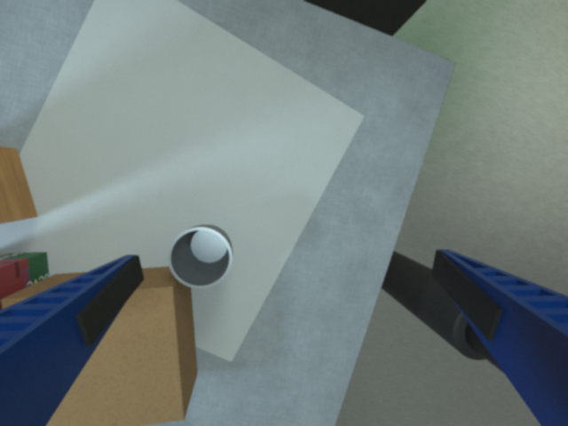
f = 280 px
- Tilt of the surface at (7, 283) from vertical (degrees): 0 degrees
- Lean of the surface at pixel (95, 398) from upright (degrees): 90 degrees
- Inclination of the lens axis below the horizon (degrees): 81 degrees
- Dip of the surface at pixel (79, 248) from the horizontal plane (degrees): 0 degrees
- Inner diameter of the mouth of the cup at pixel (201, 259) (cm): 6 cm
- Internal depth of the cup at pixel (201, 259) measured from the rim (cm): 6 cm
